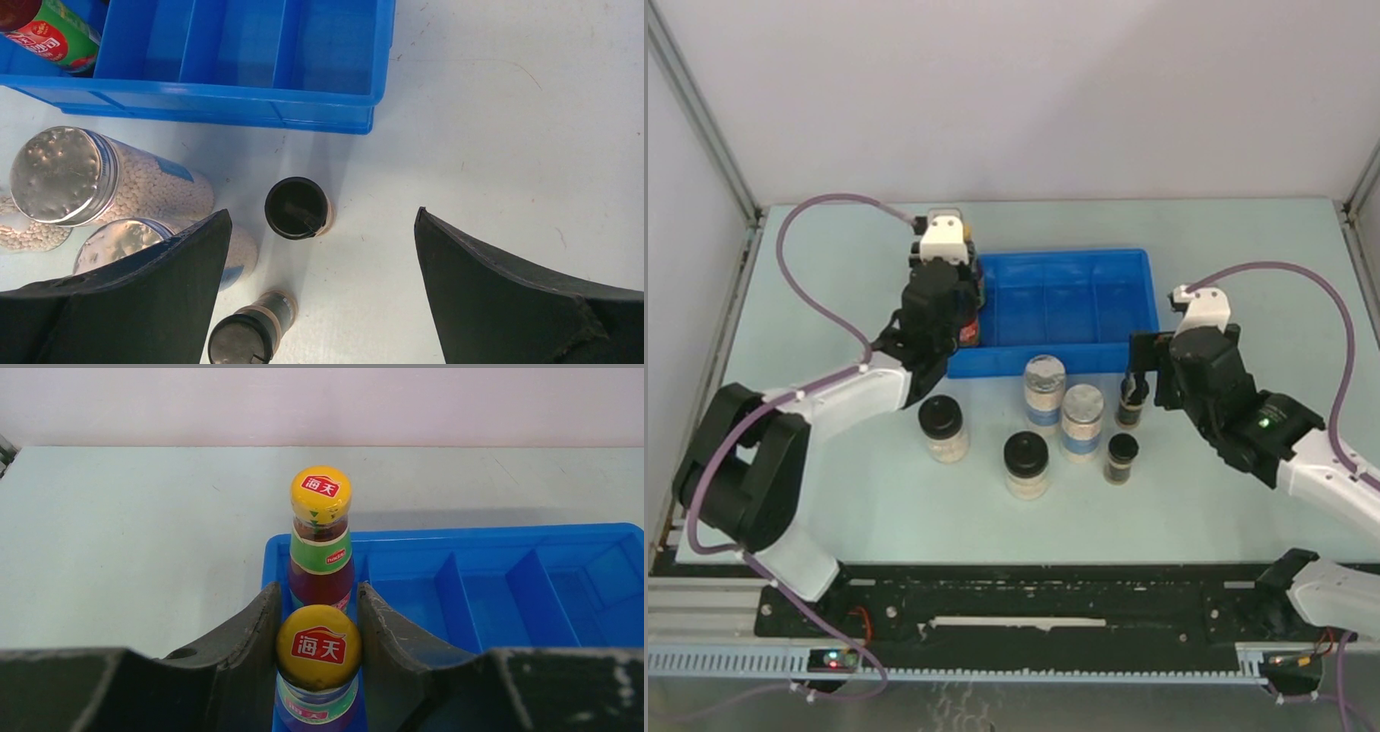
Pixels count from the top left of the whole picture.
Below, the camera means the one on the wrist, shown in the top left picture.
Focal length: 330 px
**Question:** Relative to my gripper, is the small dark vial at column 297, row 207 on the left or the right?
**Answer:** left

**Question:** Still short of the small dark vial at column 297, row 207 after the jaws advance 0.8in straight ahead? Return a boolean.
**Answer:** true

